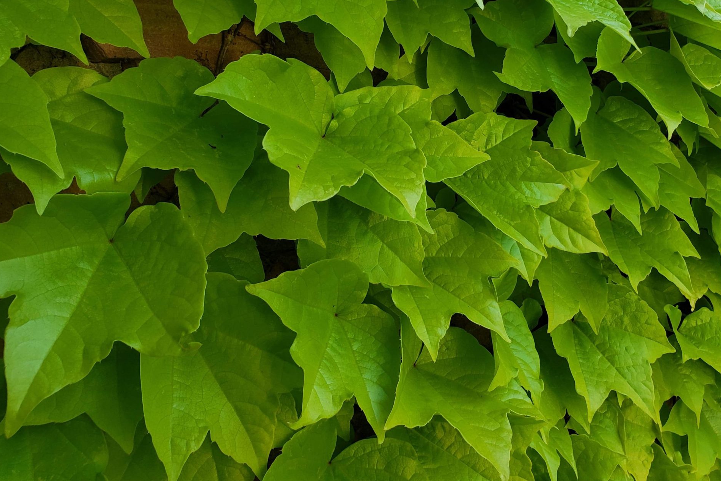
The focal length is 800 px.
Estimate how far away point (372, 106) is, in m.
0.45
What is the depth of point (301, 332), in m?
0.41
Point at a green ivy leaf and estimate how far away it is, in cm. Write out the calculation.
Pixel: (321, 135)
Edges: (218, 76), (423, 178)
Size in the image = √((423 − 218)² + (178 − 76)²) = 229 px
Actual size ≈ 12.0 cm
Depth = focal length × actual size / size in the image = 800 × 12.0 / 229 = 41.9 cm
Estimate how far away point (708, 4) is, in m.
0.59
